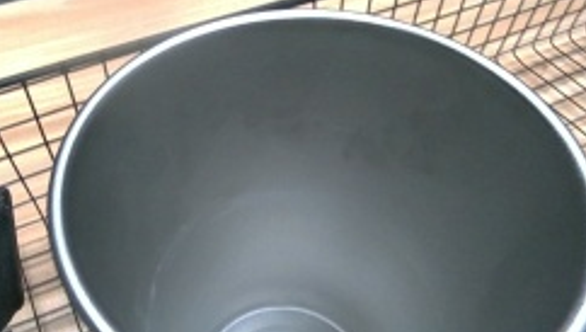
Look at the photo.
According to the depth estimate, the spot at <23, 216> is 20 cm from the camera.
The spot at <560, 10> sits 33 cm from the camera.
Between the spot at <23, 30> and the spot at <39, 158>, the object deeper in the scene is the spot at <23, 30>.
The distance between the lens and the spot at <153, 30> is 29 cm.
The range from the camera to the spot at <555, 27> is 32 cm.
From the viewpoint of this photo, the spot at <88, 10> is 30 cm away.
